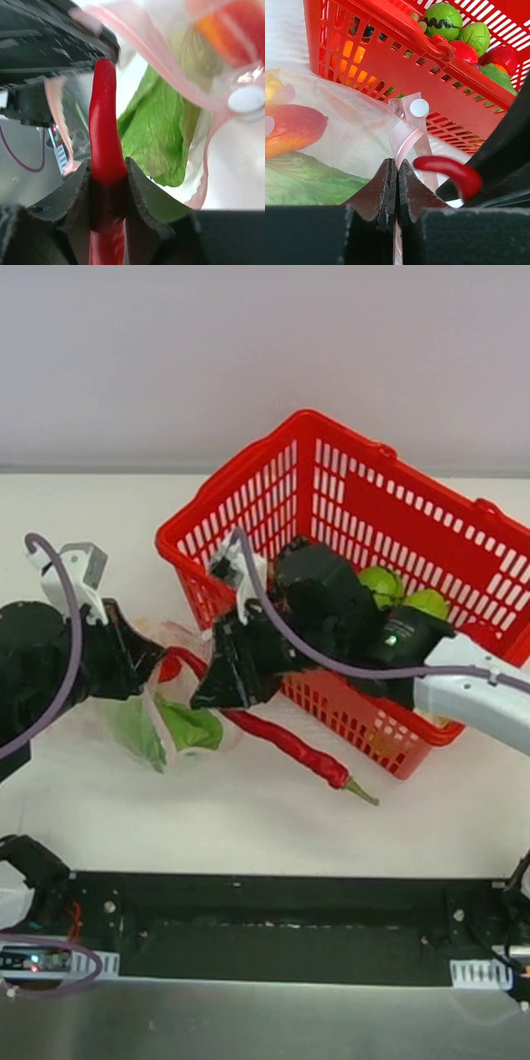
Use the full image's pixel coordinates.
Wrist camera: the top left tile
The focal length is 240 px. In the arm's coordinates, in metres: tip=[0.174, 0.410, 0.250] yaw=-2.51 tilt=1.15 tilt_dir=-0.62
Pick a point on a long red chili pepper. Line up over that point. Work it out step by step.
Long red chili pepper: at (104, 127)
Spot straight below the gripper: (200, 165)
Error right in the image: about 0.025 m (as if seen from straight overhead; perspective puts the point's pixel left of the landing spot)
Error up in the image: about 0.013 m
Image right, in the arm's axes = (cos(yaw), sin(yaw)) = (cos(-2.51), sin(-2.51)) = (-0.807, -0.590)
Image up, in the arm's axes = (-sin(yaw), cos(yaw)) = (0.590, -0.807)
Move = error right * image right + error up * image up = 0.025 * (-0.807, -0.590) + 0.013 * (0.590, -0.807) = (-0.013, -0.025) m
New position = tip + move = (0.174, 0.410) + (-0.013, -0.025) = (0.161, 0.385) m
Length of the move = sqrt((-0.013)^2 + (-0.025)^2) = 0.028 m
Lined up to begin with (within 0.02 m)? 0.028 >= 0.02, so no
